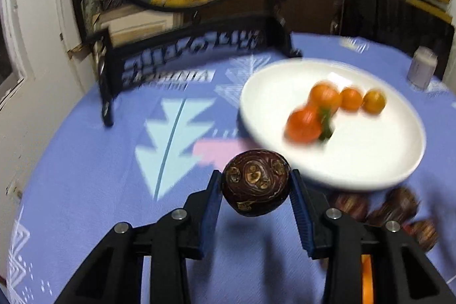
More than 0.02 metres wide: is that true of the dark brown fruit? Reply YES or NO. YES
What depth would a depth sensor at the camera report for the white plate? 0.201 metres
How far is the dark brown fruit from where the picture was taken? 0.104 metres
Guess how far the blue tablecloth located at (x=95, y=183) is from the lens. 0.177 metres
